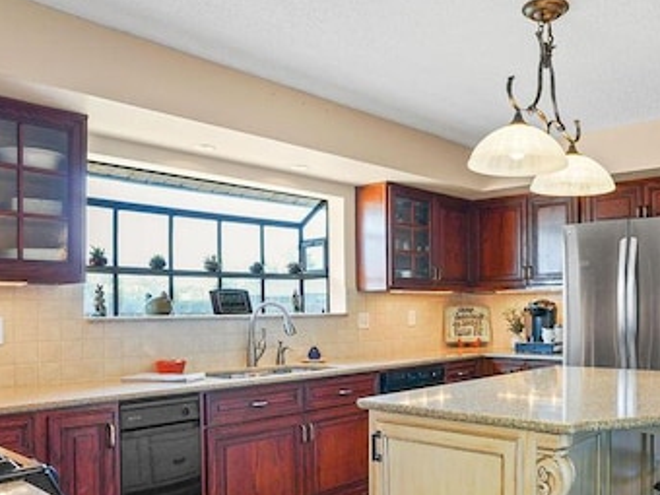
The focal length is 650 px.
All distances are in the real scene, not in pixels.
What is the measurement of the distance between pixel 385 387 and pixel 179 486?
4.60 ft

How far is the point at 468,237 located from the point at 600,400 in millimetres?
3347

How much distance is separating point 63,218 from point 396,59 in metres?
1.67

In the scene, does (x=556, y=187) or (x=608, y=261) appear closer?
(x=556, y=187)

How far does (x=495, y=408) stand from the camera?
6.05 ft

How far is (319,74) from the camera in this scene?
342cm

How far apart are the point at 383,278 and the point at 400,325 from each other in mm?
617

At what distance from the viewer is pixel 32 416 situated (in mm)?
2647

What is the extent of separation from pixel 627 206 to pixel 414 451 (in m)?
3.02

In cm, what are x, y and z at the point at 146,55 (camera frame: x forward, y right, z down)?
(307, -77, -82)

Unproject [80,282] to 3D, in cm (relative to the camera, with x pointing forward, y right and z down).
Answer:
(317, -110, 17)

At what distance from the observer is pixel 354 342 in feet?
15.1

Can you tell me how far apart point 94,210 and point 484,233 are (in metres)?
2.87

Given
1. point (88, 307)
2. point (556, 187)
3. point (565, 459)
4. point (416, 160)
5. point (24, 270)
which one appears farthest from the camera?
point (416, 160)

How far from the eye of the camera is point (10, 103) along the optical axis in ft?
9.83

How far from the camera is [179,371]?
3.53 meters

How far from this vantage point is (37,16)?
2769 millimetres

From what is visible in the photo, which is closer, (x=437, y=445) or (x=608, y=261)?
(x=437, y=445)

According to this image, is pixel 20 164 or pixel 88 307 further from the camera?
pixel 88 307

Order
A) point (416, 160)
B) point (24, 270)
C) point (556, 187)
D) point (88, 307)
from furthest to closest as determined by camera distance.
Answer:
point (416, 160) > point (88, 307) > point (24, 270) > point (556, 187)

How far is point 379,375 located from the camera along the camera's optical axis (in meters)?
3.94

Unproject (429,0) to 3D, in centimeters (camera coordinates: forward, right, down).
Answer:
(258, 40, -94)

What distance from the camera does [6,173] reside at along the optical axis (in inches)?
118
